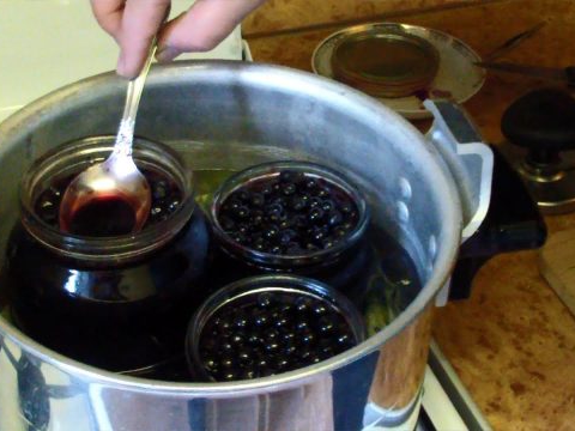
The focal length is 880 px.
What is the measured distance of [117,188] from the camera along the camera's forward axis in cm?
49

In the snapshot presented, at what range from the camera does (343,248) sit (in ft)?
1.58

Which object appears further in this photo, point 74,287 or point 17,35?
point 17,35

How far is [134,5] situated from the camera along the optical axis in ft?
1.41

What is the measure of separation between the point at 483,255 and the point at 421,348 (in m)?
0.08

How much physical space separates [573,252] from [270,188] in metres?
0.22

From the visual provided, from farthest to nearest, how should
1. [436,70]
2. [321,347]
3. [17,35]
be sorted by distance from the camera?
[436,70] > [17,35] > [321,347]

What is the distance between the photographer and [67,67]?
59cm

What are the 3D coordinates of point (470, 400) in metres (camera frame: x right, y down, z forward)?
(0.11, 0.11, 0.53)

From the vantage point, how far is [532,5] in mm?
822

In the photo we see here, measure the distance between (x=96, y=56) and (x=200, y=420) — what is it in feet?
1.05

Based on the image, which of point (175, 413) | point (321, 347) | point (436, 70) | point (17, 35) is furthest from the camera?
point (436, 70)

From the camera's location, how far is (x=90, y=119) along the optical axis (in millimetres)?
512

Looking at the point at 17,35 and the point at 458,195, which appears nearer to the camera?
the point at 458,195

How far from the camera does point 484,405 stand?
1.72 ft

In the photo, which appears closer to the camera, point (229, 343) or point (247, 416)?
point (247, 416)

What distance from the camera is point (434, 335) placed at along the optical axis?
22.3 inches

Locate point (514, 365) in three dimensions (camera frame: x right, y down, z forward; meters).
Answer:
(0.14, 0.09, 0.55)

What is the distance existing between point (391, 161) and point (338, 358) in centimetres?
18

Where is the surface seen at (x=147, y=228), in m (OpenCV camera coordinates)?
(-0.07, 0.01, 0.44)

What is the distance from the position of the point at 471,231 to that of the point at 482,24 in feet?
1.39

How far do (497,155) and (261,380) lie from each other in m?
0.23

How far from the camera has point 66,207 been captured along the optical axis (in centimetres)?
48
